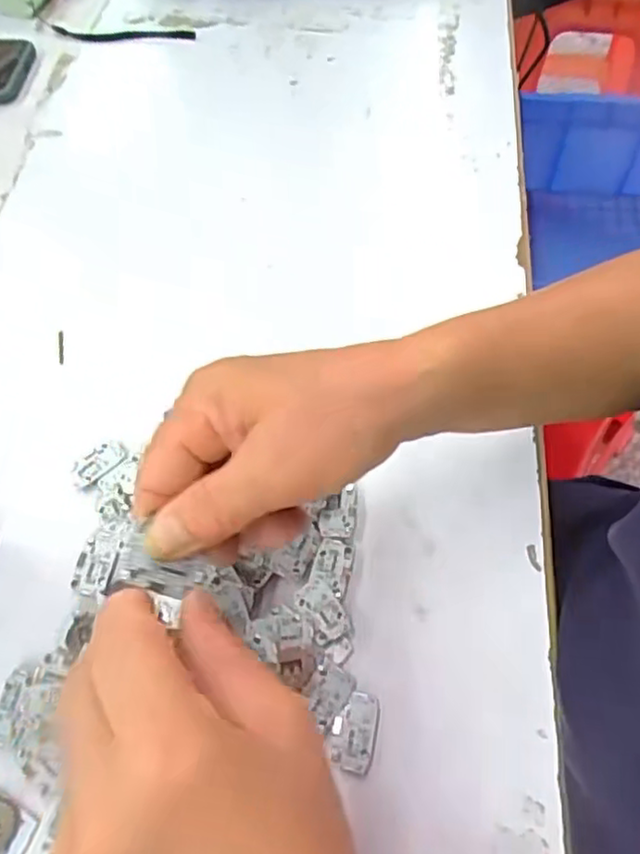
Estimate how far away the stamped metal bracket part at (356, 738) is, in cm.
28.7
